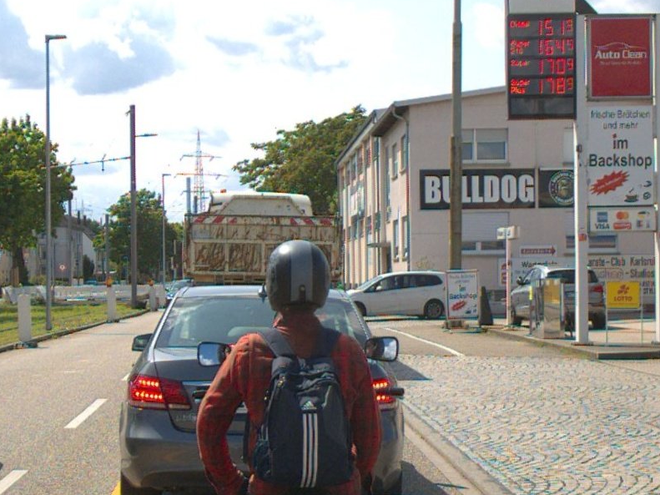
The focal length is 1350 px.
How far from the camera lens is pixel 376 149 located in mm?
59842

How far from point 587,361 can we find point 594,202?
4.46 metres

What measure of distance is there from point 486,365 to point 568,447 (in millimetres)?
10487

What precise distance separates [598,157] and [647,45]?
87.5 inches

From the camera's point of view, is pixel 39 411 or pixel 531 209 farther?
pixel 531 209

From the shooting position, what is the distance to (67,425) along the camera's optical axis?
14.0m

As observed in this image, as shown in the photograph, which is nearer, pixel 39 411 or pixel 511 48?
pixel 39 411

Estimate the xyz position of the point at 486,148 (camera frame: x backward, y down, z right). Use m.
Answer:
(-50.26, -3.50, 5.81)

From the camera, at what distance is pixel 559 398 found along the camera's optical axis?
16.3 metres

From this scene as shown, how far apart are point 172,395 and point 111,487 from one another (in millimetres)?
2281

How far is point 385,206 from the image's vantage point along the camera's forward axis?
5965 centimetres

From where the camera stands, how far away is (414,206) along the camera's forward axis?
164ft

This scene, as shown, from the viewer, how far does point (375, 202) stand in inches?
2504

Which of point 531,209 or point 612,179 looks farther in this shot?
point 531,209

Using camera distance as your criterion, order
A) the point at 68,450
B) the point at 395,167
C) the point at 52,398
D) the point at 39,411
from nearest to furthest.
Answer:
the point at 68,450 < the point at 39,411 < the point at 52,398 < the point at 395,167

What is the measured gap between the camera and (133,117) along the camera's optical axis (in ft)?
229

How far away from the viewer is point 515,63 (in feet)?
84.4

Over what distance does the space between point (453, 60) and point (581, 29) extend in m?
11.3

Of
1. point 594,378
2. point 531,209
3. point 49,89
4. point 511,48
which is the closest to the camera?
point 594,378

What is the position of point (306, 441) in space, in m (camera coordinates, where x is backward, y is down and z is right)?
(-4.50, 0.62, -0.08)

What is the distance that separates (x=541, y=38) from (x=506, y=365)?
6.73m

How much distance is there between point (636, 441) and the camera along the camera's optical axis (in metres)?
12.1

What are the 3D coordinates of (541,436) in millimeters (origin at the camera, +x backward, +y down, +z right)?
(-12705, 1701, 1994)
